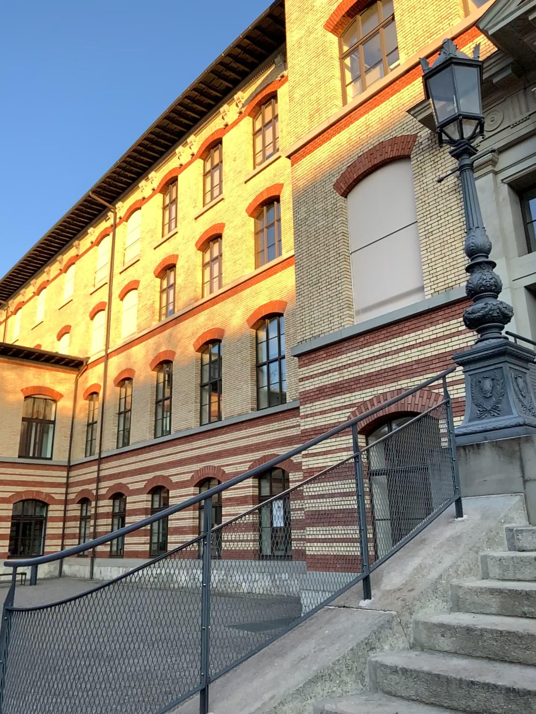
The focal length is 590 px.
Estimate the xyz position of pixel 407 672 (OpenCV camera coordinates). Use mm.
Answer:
(619, 1421, 2617)

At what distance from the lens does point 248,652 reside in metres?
2.93

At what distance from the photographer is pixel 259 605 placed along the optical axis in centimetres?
289

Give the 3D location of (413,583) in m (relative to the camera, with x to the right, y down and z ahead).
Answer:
(0.80, 1.28, 3.26)

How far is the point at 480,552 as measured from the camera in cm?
353

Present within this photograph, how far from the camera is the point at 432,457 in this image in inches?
154

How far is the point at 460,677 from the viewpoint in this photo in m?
2.47

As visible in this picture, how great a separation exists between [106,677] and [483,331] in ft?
12.1

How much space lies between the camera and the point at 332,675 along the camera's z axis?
2.74m

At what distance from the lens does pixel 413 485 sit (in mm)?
3662

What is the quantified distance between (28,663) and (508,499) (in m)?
3.07

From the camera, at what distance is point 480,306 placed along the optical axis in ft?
16.1

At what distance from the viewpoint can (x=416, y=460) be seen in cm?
374

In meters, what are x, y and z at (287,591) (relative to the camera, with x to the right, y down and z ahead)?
(0.10, 1.21, 2.97)
